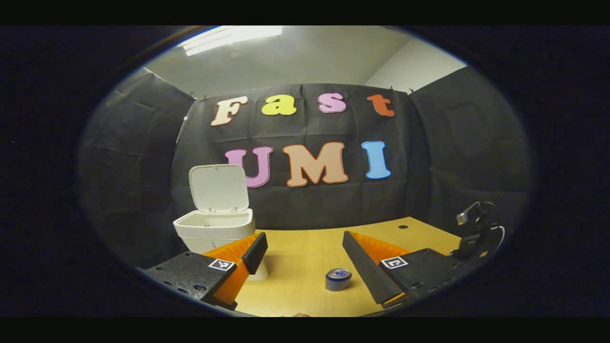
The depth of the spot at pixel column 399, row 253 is 3 inches.
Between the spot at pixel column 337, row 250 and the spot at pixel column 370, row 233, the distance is 10 inches.
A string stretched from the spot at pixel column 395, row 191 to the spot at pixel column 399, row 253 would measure 34 inches.
